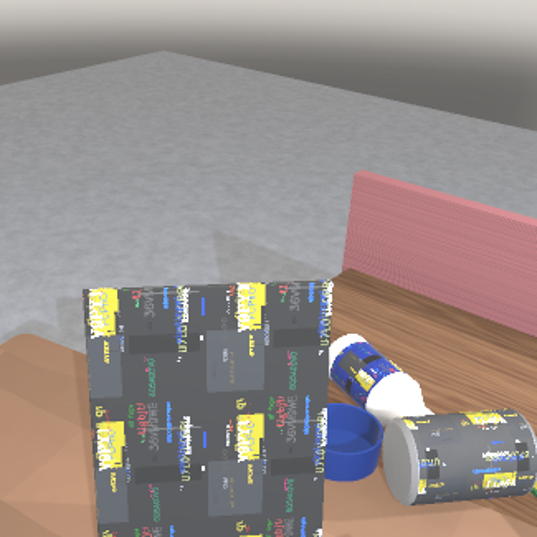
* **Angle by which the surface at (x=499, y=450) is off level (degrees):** 43
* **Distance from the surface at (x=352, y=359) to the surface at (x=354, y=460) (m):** 0.126
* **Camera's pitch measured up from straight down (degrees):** 63
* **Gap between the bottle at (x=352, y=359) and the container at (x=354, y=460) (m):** 0.012
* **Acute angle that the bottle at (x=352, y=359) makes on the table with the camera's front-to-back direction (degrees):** 32
